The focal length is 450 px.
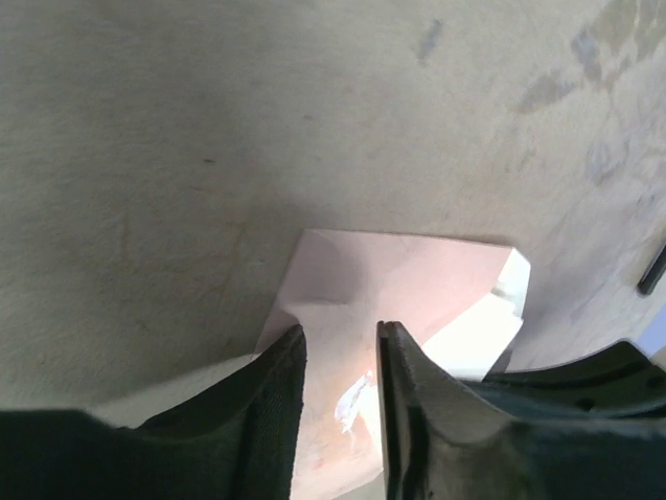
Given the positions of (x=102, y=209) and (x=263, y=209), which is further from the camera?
(x=263, y=209)

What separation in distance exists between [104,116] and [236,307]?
6.1 cm

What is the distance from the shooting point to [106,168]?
8.9cm

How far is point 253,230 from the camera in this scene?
117mm

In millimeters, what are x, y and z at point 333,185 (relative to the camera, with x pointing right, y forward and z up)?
(0, 124, 18)

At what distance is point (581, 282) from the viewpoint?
0.300 m

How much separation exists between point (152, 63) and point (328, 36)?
0.123 ft

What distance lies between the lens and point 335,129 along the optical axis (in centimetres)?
11.3

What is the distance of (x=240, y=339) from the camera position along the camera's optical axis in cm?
13.7

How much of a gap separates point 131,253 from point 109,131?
2.8 cm

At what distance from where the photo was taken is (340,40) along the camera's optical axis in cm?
10.1

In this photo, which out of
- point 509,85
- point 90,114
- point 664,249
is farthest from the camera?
point 664,249

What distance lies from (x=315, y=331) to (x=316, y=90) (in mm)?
82

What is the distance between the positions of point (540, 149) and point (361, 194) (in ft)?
0.290

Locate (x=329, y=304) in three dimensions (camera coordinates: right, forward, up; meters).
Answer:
(-0.001, 0.151, -0.018)

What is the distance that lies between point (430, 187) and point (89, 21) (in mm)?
102

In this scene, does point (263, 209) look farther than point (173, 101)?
Yes

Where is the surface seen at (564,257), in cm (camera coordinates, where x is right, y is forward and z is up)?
(13.7, 25.4, -0.5)

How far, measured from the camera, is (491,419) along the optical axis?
0.226 feet

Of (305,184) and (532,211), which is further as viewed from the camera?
(532,211)

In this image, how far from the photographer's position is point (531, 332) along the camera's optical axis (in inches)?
11.70

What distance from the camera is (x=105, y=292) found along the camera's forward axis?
0.104m

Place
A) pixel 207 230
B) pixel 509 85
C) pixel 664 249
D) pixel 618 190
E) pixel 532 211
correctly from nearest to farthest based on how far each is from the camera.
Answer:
pixel 207 230, pixel 509 85, pixel 532 211, pixel 618 190, pixel 664 249
